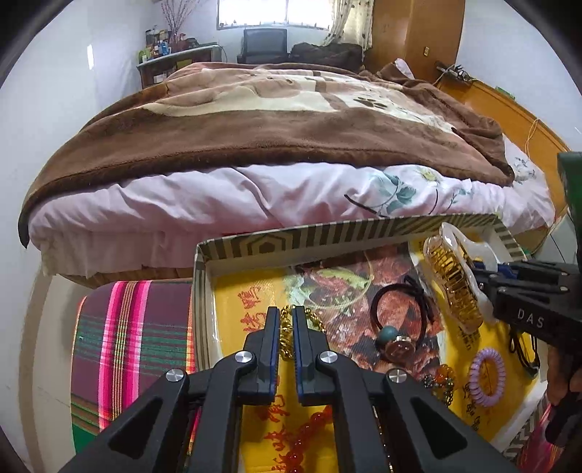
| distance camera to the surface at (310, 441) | 94 mm. |
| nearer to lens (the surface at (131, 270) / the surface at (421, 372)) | The surface at (421, 372). |
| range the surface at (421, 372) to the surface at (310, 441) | 85 mm. |
